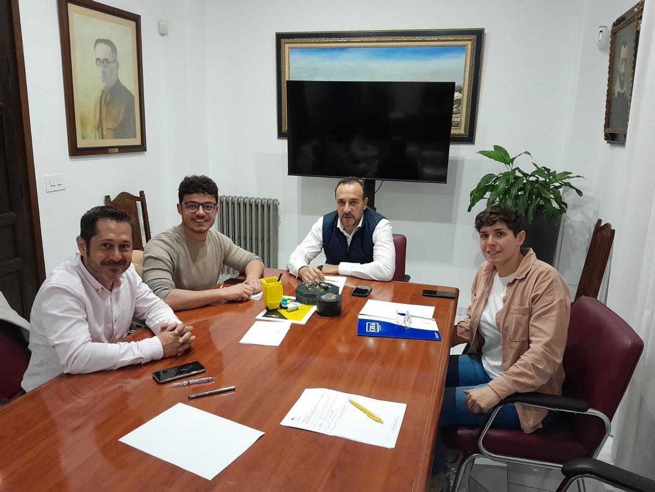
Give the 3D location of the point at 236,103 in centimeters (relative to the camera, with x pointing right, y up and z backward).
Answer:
(-84, 131, -439)

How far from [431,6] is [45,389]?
3727mm

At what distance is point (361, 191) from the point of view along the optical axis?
9.05 feet

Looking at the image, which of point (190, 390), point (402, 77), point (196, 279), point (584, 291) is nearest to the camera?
point (190, 390)

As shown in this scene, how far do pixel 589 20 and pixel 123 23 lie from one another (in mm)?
3469

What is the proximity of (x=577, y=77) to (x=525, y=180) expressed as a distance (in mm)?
902

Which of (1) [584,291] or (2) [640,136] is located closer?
(2) [640,136]

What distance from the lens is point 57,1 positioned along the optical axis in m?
3.09

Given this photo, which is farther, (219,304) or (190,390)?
(219,304)

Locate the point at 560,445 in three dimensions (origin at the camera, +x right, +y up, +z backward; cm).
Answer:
(77, -66, -158)

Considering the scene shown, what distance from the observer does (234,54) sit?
4297mm

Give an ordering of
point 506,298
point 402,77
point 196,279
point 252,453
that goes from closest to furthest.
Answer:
1. point 252,453
2. point 506,298
3. point 196,279
4. point 402,77

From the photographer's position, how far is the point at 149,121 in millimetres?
4109

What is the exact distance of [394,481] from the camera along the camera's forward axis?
1.03 m

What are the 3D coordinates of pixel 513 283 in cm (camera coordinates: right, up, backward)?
(69, -14, -178)

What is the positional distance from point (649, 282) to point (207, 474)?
5.78ft

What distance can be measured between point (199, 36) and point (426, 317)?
350cm

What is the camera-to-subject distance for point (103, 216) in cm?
156

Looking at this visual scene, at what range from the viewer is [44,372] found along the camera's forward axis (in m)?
1.54

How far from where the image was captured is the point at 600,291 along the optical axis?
2982 millimetres

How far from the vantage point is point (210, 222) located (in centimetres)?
225

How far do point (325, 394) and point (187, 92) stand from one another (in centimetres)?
361

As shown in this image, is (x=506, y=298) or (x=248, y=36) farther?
(x=248, y=36)
